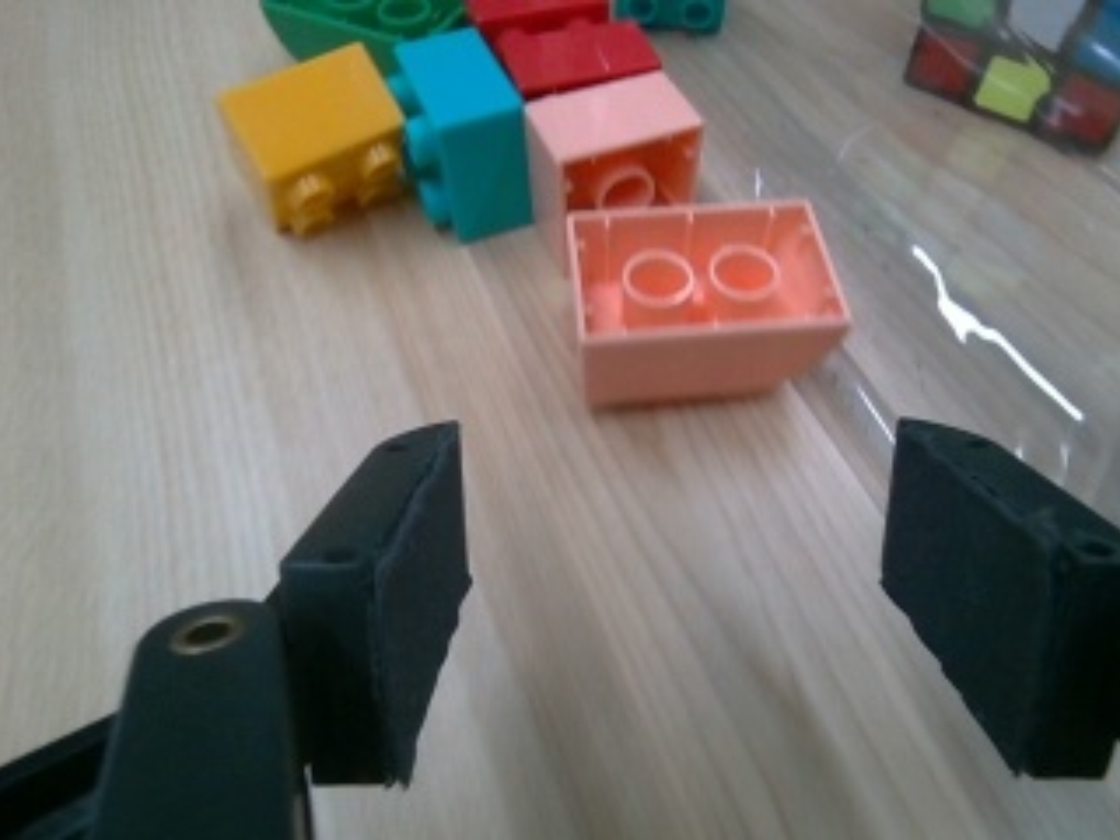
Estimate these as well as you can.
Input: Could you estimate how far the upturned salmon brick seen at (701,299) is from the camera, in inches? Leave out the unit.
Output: 5.6
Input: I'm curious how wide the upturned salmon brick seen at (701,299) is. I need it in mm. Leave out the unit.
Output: 47
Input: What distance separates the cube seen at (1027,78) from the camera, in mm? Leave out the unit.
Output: 189
